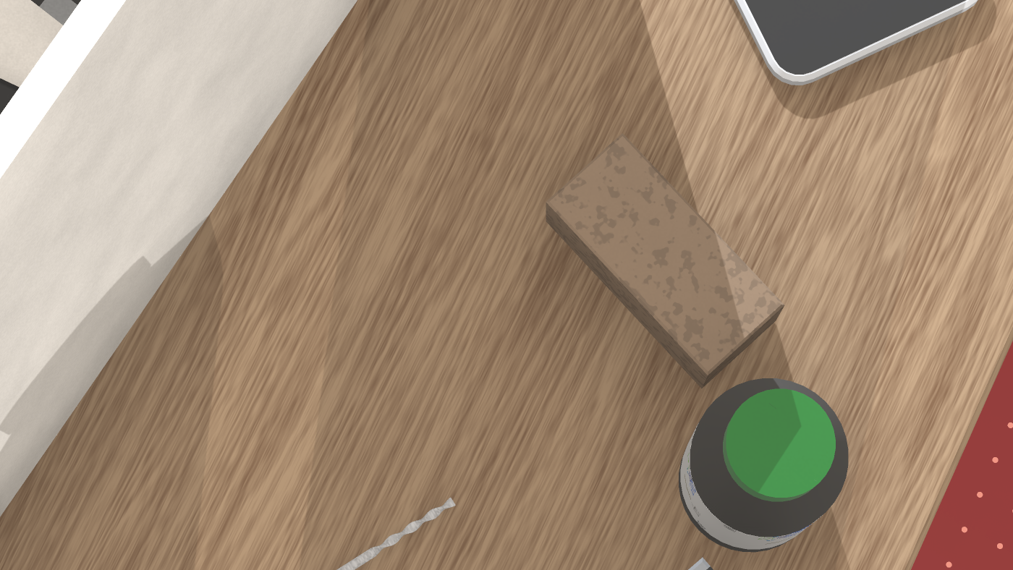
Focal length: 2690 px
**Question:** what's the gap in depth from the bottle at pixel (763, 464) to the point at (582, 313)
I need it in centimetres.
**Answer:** 12.5 cm

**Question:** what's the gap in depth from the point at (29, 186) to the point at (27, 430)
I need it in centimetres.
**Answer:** 14.8 cm

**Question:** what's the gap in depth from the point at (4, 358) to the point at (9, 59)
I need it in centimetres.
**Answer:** 12.8 cm

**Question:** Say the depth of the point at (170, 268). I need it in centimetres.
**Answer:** 86.1 cm

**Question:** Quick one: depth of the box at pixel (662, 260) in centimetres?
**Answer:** 82.5 cm

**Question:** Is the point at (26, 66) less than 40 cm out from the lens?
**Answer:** no

